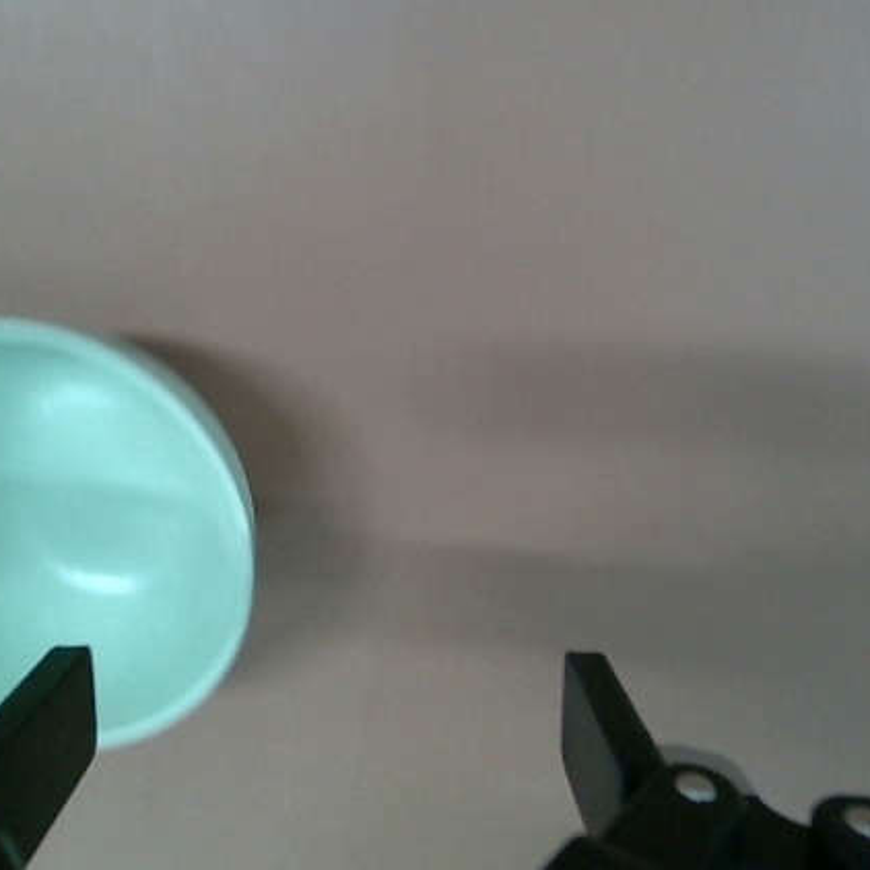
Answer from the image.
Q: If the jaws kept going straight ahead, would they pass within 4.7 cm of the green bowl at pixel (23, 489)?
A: no
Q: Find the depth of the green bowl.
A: Looks like 27.5 cm.
